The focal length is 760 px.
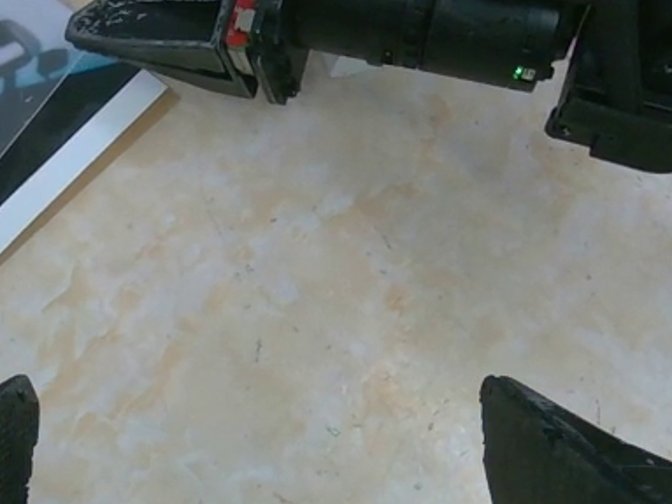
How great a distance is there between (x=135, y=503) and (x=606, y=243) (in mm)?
272

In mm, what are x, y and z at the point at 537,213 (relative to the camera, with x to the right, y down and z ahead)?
(104, -20, 413)

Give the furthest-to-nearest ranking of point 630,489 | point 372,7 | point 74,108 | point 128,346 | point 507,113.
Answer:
point 507,113 → point 74,108 → point 128,346 → point 372,7 → point 630,489

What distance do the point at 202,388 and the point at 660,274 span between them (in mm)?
246

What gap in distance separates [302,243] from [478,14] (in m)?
0.14

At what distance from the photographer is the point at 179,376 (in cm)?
34.4

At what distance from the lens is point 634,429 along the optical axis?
382 mm

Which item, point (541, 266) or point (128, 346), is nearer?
point (128, 346)

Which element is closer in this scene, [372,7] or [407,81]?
[372,7]

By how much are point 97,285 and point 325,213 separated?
11.9 centimetres

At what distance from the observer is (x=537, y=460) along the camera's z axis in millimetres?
119

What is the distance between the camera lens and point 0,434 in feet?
0.39

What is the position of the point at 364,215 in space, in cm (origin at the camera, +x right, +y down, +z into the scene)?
(1.3, -1.8, 39.2)

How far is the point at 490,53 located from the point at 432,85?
117 mm

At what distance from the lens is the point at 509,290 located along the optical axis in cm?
39.4

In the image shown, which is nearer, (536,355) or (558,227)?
(536,355)

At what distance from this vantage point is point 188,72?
33.8 centimetres

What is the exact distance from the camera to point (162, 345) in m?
0.35

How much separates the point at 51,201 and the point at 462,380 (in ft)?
0.71

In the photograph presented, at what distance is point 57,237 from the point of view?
0.35m

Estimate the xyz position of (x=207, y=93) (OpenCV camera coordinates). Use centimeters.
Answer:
(-6.8, -8.2, 39.7)

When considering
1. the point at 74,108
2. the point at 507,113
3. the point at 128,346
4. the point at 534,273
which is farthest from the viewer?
the point at 507,113

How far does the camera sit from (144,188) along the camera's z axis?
372 millimetres
